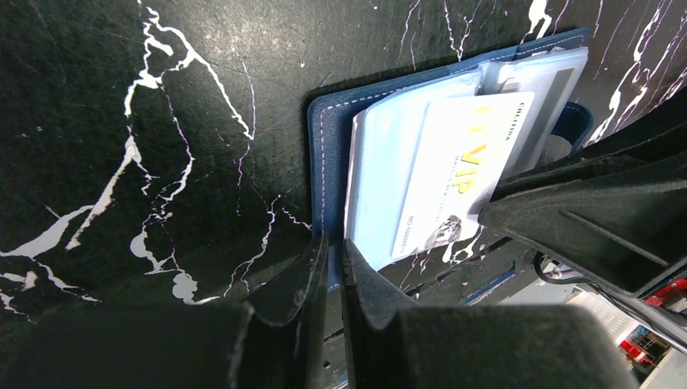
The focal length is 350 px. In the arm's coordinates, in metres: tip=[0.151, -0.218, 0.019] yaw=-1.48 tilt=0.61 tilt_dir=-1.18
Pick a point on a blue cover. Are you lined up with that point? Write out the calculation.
Blue cover: pixel (332, 109)
Spot straight below the gripper: (324, 232)
Error right in the image ≈ 0.002 m
Error up in the image ≈ 0.058 m
Image right, in the arm's axes = (cos(yaw), sin(yaw)) = (cos(-1.48), sin(-1.48)) = (0.091, -0.996)
Image up, in the arm's axes = (-sin(yaw), cos(yaw)) = (0.996, 0.091)
Move = error right × image right + error up × image up = 0.002 × (0.091, -0.996) + 0.058 × (0.996, 0.091) = (0.058, 0.003) m
New position = tip + move = (0.151, -0.218) + (0.058, 0.003) = (0.209, -0.215) m
Length of the move = √(0.058² + 0.003²) = 0.058 m
Lined up (within 0.02 m)? 0.058 ≥ 0.02, so no
